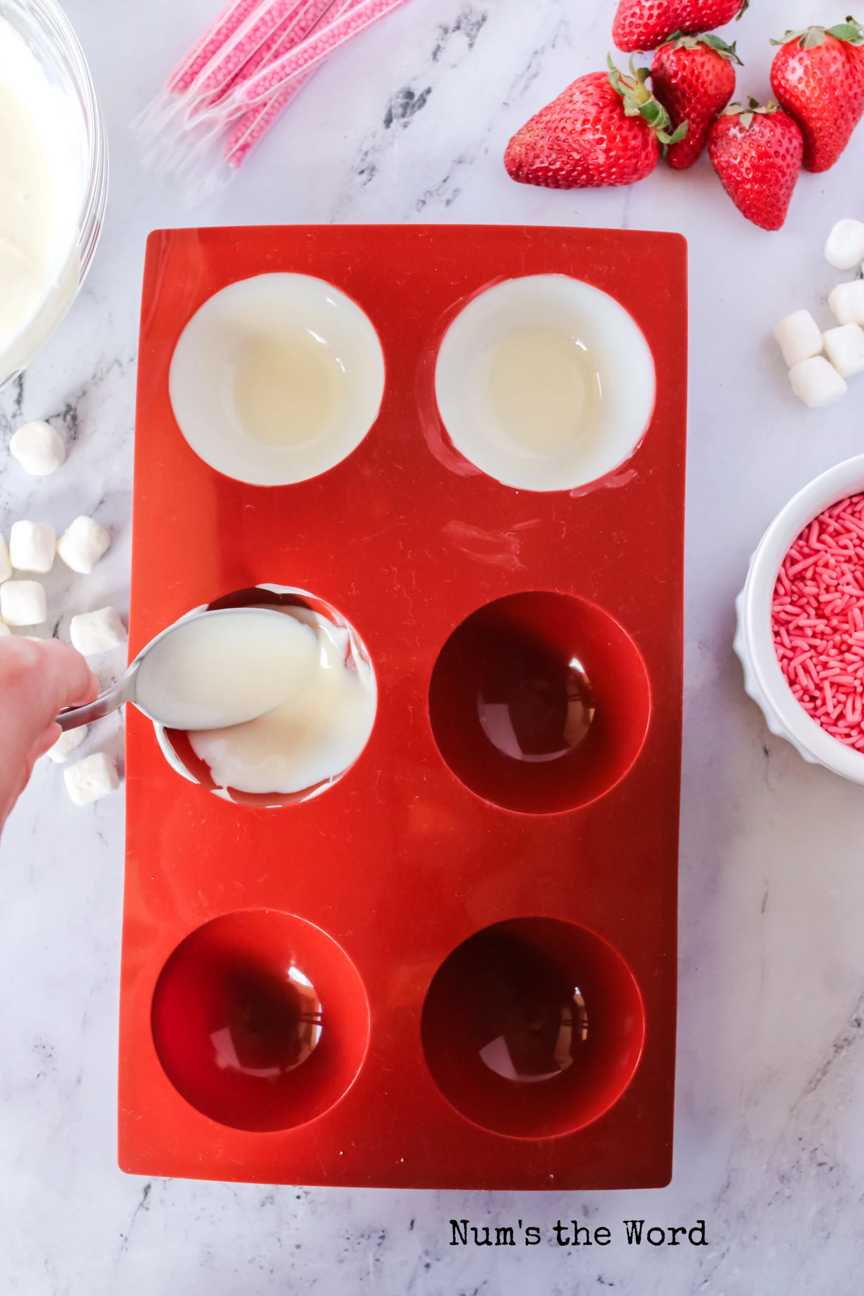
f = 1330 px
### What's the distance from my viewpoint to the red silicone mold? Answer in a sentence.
The depth is 394 millimeters.

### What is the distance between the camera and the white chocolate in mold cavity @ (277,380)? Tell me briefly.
About 416 millimeters.

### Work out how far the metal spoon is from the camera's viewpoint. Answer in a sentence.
It's 385 millimeters away.

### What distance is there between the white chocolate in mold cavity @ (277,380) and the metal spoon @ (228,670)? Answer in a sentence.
I get 96 millimeters.

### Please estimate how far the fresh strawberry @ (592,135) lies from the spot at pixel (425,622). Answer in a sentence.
The distance is about 160 millimeters.

